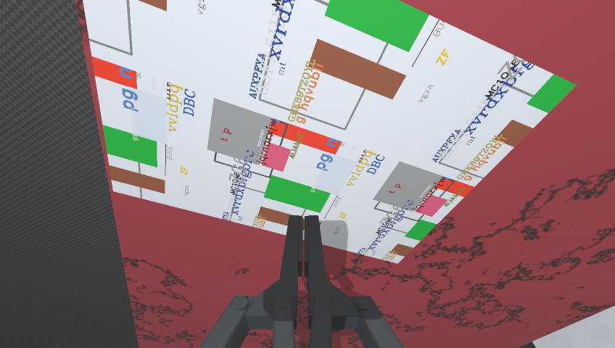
How much is the distance from the point at (402, 67) to the point at (67, 71) (centimetres)? Use a full sentence.
Answer: The vector from the point at (402, 67) to the point at (67, 71) has a length of 108.0 cm.
Where along the depth axis is the point at (67, 71), counting from the camera (centimetres)? Use a full sentence.
Answer: The distance between the lens and the point at (67, 71) is 78.2 cm.
What's the distance from my viewpoint to the point at (89, 121) (centimetres)? Use a full sentence.
Answer: Along the camera's viewing axis, the point at (89, 121) is 88.5 cm out.
